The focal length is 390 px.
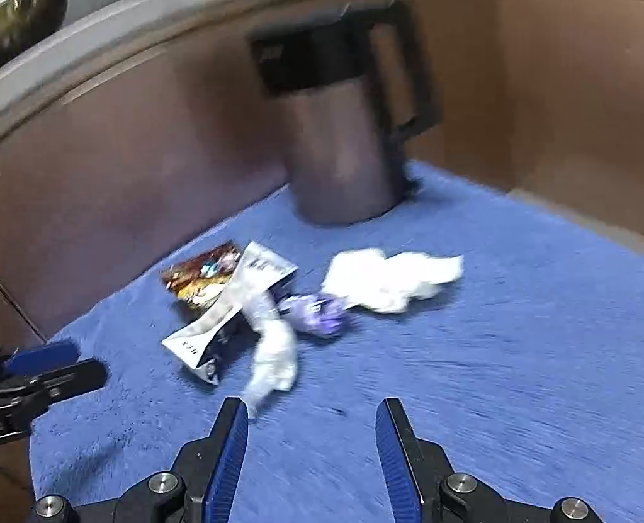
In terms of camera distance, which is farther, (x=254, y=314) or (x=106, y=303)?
(x=106, y=303)

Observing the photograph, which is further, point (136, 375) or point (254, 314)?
point (136, 375)

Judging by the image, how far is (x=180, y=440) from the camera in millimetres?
269

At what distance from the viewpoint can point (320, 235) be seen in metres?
0.444

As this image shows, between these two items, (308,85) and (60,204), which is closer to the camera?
(308,85)

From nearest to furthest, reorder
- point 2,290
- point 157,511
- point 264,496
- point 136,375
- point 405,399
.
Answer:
point 157,511
point 264,496
point 405,399
point 136,375
point 2,290

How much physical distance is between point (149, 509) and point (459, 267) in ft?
1.012

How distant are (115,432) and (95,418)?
0.126 ft

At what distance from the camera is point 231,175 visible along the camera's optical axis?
0.545 metres

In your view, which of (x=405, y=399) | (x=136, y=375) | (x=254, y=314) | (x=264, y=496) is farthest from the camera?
(x=136, y=375)

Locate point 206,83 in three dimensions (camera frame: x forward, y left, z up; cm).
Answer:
(47.1, 15.2, 24.5)

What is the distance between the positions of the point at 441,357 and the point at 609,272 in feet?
0.608

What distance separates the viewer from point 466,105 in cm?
81.7

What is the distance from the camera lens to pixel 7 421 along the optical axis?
0.129 metres

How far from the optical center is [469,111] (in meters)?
0.832

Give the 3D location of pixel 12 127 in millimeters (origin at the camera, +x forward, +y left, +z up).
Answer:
(333, 362, 175)

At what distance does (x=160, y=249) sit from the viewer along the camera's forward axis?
0.515 meters

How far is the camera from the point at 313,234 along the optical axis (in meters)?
0.449

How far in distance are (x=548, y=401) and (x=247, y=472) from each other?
8.33 inches

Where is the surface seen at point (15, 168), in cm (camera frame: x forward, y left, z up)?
(35.3, 36.6, 12.7)

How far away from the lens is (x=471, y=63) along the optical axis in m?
0.781

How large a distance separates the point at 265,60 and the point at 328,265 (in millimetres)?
225

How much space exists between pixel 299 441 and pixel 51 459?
0.264m
